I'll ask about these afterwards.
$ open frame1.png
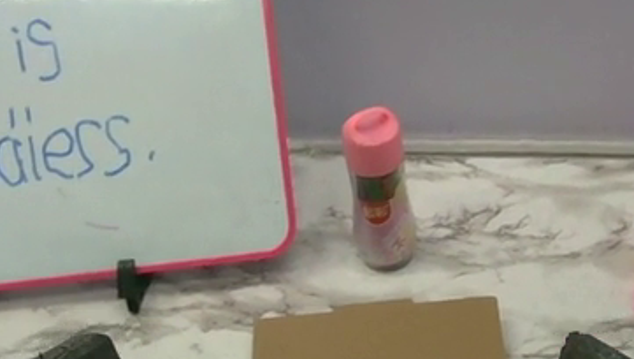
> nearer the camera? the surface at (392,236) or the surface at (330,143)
The surface at (392,236).
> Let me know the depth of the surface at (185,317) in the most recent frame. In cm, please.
60 cm.
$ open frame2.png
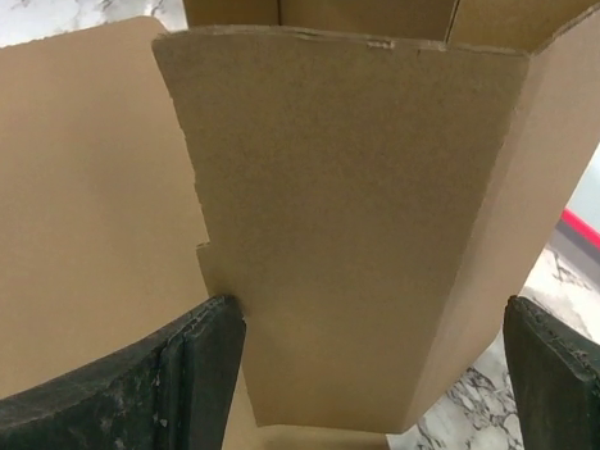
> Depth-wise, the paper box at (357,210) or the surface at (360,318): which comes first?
The paper box at (357,210).
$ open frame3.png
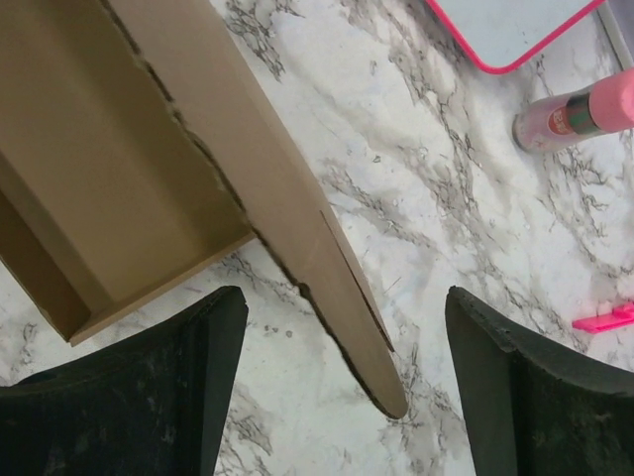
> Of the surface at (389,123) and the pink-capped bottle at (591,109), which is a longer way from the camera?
The surface at (389,123).
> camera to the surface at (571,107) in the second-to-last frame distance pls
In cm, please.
11 cm.
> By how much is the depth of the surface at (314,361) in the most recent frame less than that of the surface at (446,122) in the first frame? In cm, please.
37 cm.
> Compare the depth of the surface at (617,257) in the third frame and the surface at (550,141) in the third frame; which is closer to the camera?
The surface at (550,141) in the third frame.
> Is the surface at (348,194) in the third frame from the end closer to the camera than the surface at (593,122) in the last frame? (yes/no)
No.
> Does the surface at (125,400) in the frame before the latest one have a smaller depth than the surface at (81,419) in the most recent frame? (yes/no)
No.
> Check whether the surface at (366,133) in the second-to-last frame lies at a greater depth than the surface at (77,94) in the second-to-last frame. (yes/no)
No.
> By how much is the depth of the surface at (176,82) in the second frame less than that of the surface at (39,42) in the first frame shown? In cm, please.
54 cm.
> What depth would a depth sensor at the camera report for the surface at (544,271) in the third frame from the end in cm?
57 cm.
